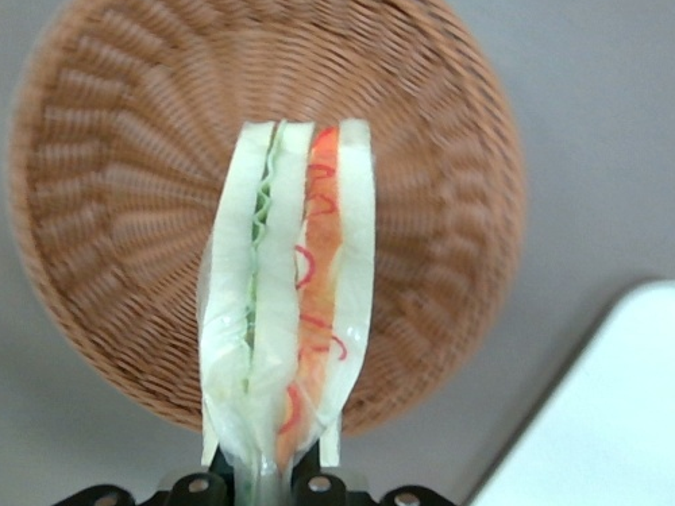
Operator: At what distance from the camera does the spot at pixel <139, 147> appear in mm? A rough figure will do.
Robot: 330
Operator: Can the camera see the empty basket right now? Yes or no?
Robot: yes
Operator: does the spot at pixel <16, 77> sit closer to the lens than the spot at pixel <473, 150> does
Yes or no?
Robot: no
